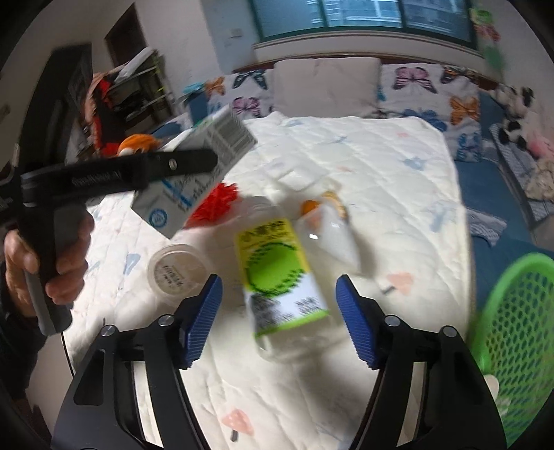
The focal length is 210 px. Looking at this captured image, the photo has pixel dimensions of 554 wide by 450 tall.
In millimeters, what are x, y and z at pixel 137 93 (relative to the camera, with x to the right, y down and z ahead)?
(-1203, -1107, 1262)

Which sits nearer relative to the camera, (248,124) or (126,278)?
(126,278)

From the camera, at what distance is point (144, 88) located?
1474mm

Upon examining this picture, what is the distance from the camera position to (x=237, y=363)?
145 mm

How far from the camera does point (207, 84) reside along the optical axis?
1131 mm

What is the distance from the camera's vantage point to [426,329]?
0.125m

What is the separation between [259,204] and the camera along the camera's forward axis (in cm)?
27.7

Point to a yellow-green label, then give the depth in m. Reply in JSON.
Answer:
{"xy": [277, 277], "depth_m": 0.147}

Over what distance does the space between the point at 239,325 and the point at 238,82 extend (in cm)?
127.5

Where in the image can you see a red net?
[218, 201]

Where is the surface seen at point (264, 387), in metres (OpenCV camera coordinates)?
(-0.011, 0.125, 0.127)

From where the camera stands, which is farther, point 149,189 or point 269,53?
point 269,53

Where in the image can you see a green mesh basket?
(516, 332)

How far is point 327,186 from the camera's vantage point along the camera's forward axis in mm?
274

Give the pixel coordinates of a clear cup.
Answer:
[332, 235]

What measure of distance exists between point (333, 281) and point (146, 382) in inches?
8.30

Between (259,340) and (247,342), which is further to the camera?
(247,342)

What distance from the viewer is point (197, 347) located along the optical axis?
7.6cm

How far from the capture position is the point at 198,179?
5.66 inches

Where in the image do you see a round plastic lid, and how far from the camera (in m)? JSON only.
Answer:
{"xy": [173, 273], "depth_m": 0.184}

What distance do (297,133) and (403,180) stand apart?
0.246m

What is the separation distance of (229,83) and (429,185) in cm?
124.4
